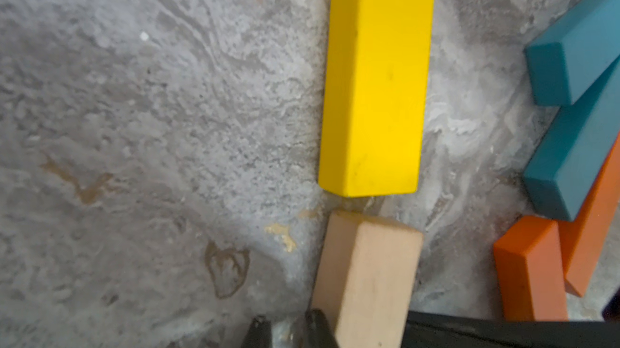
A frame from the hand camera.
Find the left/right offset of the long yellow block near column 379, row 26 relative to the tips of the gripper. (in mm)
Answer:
24mm right
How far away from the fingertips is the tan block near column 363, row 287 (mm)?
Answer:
25mm
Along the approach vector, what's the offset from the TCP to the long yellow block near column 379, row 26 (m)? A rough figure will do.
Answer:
0.03m
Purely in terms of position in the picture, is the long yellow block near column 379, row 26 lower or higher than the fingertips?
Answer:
higher
